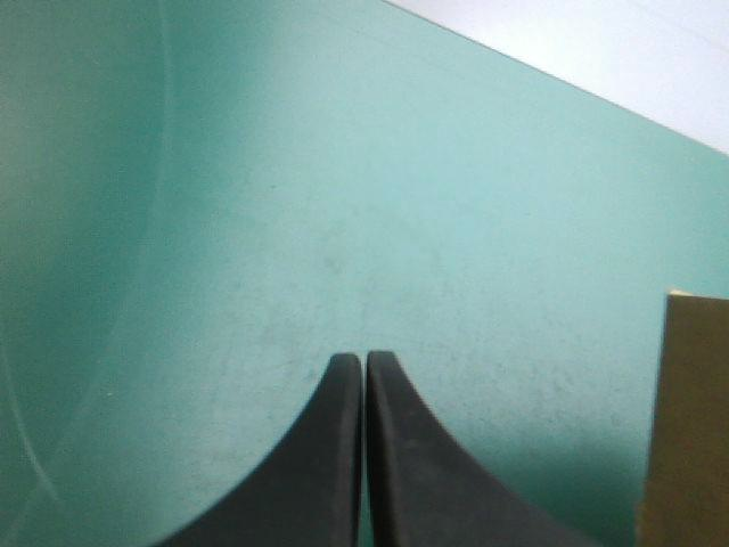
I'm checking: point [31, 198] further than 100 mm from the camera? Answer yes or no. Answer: yes
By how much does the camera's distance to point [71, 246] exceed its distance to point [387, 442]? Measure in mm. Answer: roughly 224 mm
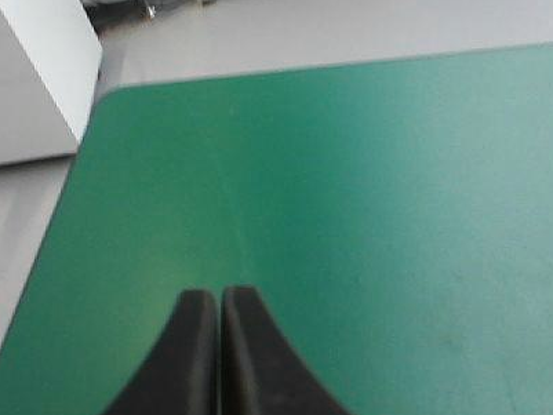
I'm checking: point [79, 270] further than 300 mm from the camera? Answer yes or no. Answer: yes
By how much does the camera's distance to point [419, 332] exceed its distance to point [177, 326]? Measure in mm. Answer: roughly 309 mm
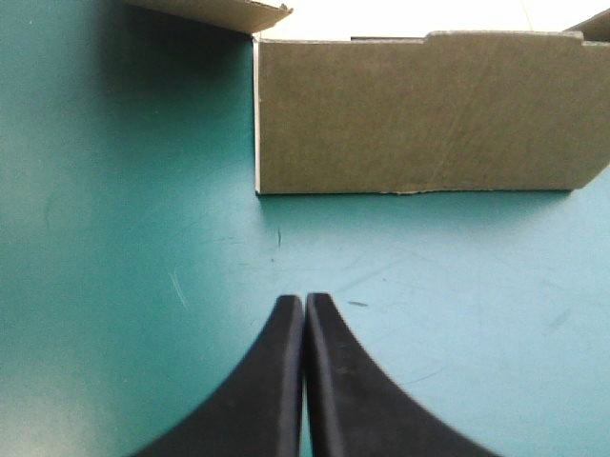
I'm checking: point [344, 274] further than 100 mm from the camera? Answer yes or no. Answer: yes
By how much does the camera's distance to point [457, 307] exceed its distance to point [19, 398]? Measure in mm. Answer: roughly 36 mm
